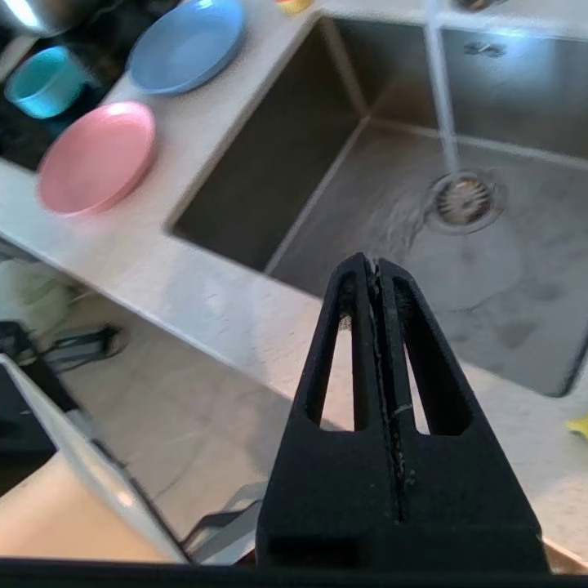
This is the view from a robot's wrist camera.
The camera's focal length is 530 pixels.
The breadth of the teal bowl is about 125 millimetres.
